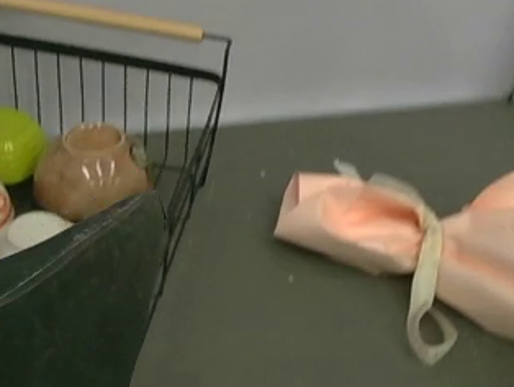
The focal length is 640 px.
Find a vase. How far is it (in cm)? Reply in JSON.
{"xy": [90, 169], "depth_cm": 67.4}
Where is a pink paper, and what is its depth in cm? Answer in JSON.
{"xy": [374, 223], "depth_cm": 74.8}
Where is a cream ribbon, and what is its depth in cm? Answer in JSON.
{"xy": [424, 277], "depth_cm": 70.5}
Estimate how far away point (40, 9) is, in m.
0.718
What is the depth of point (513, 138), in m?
1.101
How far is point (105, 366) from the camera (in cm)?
11.5
